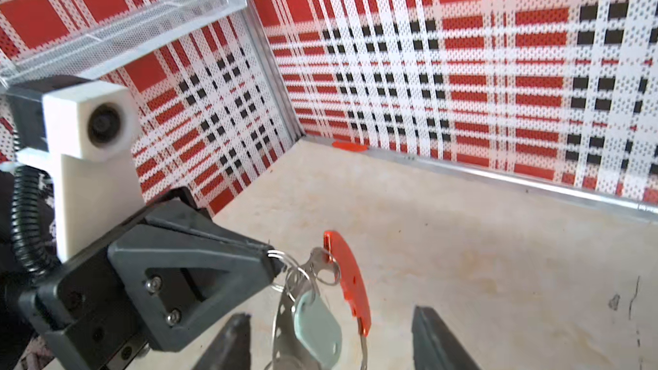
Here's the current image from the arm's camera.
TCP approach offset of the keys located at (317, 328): 0.05 m.
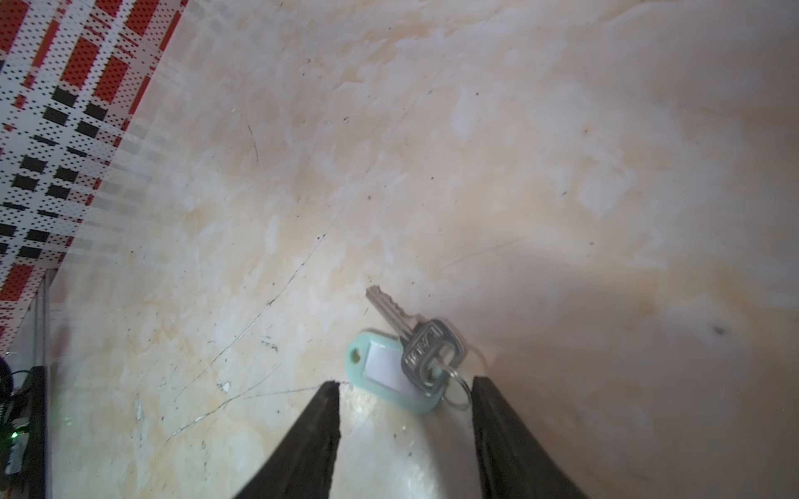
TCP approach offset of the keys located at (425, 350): 0.02 m.
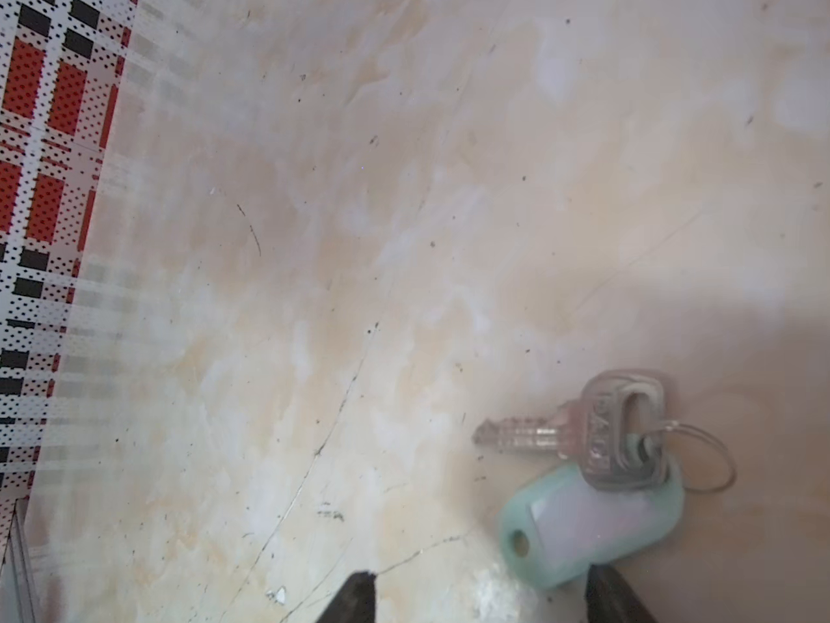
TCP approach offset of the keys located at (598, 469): 0.02 m.
